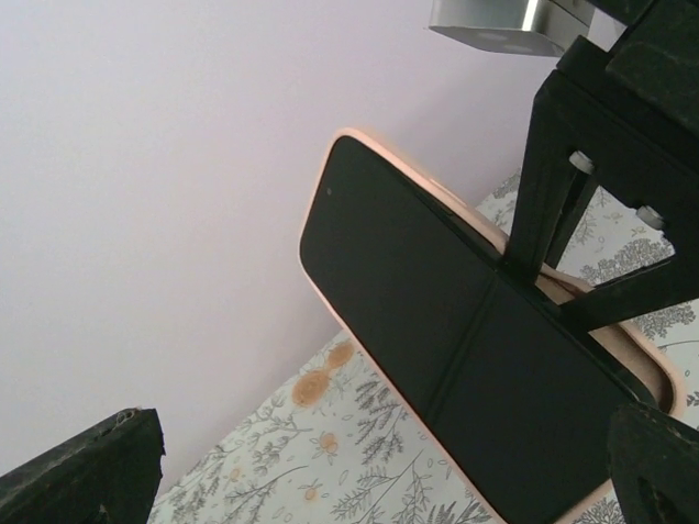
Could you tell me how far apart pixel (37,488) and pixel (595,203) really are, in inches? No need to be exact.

They're about 18 in apart.

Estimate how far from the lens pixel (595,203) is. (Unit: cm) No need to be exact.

Its depth is about 42 cm.

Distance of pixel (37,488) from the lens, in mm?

It's 65 mm away.

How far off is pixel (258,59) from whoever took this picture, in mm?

365 mm from the camera.

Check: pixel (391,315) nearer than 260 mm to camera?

Yes

